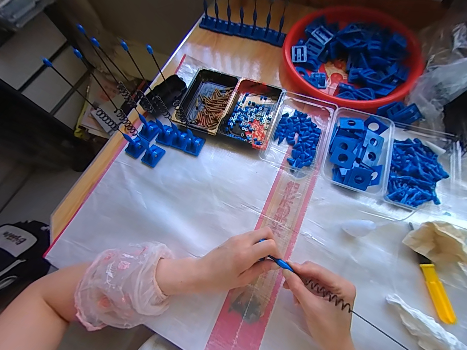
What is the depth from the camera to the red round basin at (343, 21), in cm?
46.5
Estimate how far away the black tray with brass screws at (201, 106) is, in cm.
46.0
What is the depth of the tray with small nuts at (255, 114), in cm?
44.0
